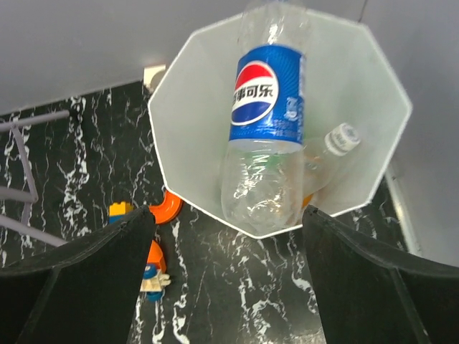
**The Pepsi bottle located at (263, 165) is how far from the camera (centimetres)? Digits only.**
22.6

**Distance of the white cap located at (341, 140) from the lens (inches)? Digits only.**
12.0

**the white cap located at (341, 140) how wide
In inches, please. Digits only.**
1.4

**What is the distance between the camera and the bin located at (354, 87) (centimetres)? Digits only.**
29.0

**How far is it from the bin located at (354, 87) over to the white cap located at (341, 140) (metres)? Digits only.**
0.055

